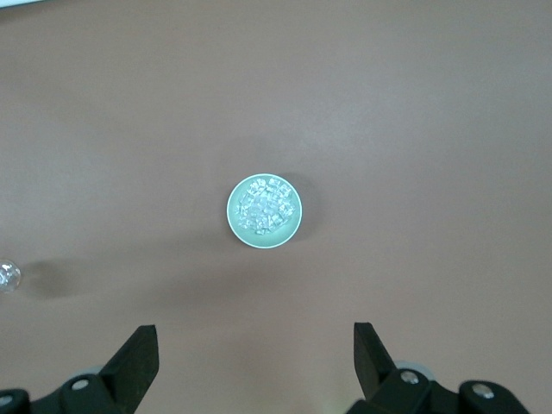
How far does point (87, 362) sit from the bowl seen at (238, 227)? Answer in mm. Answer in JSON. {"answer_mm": 443}
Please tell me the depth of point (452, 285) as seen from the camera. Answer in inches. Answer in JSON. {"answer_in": 25.6}
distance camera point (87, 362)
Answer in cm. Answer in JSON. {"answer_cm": 69.4}
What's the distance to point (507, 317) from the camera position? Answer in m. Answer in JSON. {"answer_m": 0.655}
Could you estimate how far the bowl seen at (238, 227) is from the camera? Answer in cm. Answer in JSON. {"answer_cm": 61.7}
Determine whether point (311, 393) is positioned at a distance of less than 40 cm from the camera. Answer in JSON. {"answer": false}
